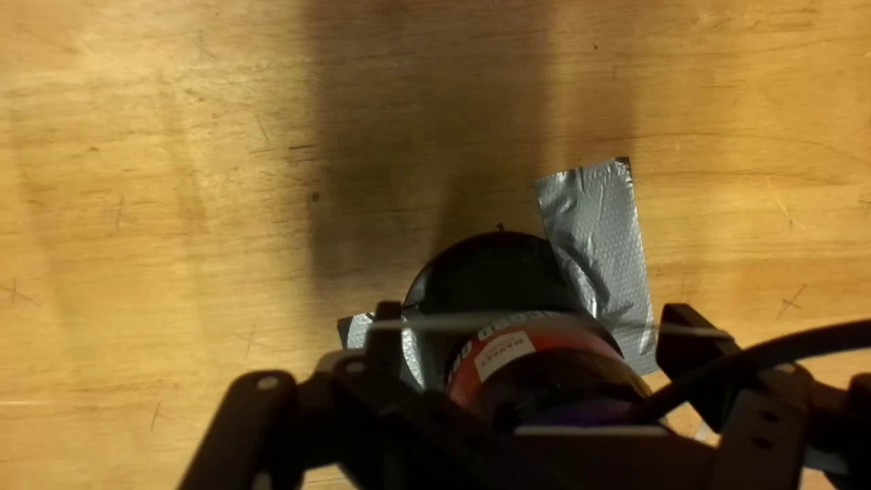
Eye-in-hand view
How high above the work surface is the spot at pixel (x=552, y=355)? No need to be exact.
Its height is 0.10 metres.
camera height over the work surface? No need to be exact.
The camera is at 0.24 metres.
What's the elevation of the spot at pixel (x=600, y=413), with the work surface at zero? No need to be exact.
Its height is 0.13 metres.
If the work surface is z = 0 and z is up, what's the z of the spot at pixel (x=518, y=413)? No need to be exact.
It's 0.12 metres up.
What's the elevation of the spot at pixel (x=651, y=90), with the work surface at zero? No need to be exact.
It's 0.00 metres up.
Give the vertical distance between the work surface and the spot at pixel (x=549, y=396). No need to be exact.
It's 0.12 metres up.
